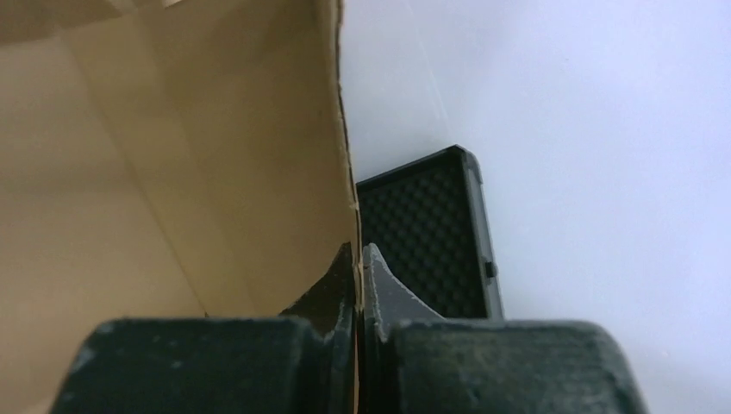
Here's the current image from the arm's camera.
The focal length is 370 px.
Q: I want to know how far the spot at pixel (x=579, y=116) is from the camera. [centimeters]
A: 42 cm
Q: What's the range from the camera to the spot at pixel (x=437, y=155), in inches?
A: 19 in
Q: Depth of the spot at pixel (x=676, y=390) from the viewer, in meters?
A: 0.40 m
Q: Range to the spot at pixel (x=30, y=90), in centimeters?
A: 24 cm
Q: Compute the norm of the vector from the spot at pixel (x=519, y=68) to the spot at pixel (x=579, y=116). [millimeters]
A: 90 mm
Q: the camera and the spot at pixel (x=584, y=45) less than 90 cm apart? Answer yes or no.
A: yes
